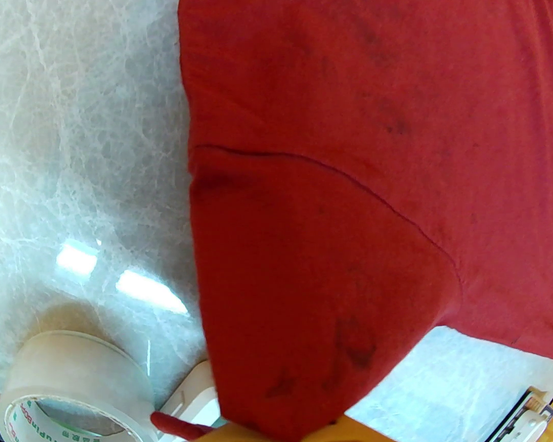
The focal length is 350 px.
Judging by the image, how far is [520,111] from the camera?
0.194m

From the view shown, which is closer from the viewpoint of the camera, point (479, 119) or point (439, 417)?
point (479, 119)

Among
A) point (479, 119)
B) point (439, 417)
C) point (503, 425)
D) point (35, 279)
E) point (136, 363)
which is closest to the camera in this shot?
point (35, 279)

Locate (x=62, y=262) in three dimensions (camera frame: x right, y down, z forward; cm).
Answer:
(-10.0, 1.8, 13.6)

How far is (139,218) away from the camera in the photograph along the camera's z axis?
0.471ft

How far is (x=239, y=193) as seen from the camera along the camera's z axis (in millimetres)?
145

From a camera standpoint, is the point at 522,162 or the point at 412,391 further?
the point at 412,391

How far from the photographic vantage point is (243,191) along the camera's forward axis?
0.145 meters

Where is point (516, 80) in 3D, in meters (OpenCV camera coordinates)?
(0.176, -0.107, 0.187)

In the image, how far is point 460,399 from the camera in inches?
11.16

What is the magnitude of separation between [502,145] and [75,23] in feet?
0.869

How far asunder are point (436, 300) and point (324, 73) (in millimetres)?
155

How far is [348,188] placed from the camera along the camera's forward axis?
0.541 ft

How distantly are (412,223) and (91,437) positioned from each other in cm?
24.2

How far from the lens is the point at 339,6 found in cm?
14.1

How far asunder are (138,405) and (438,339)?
220mm

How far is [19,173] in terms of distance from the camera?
0.118 metres

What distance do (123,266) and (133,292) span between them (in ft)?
0.047

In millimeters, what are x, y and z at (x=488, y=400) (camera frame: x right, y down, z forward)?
(263, 219, 314)

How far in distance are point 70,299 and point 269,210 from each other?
107 millimetres

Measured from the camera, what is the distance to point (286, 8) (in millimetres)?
131

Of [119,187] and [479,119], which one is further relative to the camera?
[479,119]

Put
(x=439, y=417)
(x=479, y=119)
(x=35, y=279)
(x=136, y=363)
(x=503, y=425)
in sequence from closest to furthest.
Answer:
(x=35, y=279) < (x=136, y=363) < (x=479, y=119) < (x=439, y=417) < (x=503, y=425)
